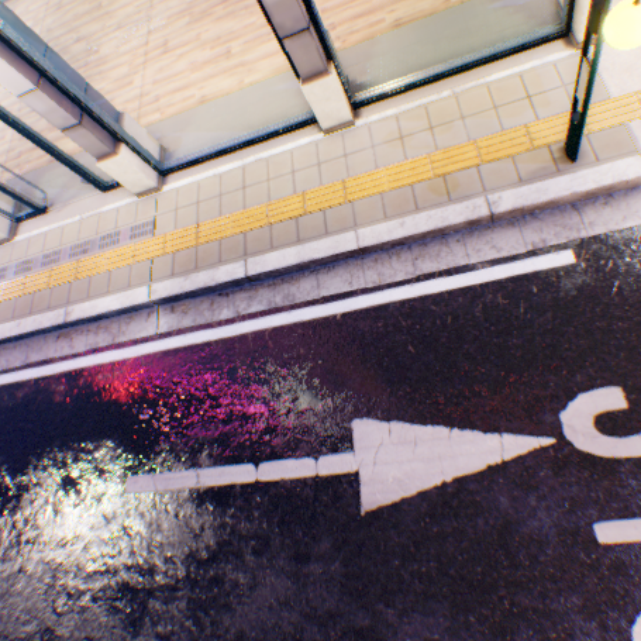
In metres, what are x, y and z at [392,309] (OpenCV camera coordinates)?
(0.75, -0.14, 4.75)

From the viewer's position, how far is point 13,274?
22.3 ft

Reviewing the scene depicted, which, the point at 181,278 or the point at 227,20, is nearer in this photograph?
the point at 181,278

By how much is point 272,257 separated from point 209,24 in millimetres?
4821

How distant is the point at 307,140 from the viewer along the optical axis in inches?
219

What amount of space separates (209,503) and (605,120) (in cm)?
553

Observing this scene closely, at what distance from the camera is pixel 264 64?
6.30 meters

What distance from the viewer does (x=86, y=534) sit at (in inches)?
207

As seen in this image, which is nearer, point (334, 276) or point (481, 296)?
point (481, 296)

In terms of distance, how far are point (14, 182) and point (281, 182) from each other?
211 inches

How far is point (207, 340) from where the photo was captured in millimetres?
5448

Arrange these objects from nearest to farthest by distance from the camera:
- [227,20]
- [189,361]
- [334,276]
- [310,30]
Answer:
[310,30] → [334,276] → [189,361] → [227,20]

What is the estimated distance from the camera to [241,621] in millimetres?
4420

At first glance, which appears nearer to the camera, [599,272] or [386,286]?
[599,272]

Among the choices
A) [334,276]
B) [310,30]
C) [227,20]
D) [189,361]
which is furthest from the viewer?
[227,20]

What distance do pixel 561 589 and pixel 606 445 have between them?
1.13 metres

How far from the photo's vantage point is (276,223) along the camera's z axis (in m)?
5.33

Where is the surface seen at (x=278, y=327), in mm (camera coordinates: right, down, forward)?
(-488, 52, 5162)

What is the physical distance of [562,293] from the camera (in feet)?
13.8

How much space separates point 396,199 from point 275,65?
3.12 meters

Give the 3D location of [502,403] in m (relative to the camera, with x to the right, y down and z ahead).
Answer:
(1.61, 0.71, 4.15)

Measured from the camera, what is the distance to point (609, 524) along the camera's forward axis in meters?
3.67

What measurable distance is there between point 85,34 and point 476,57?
7910 mm
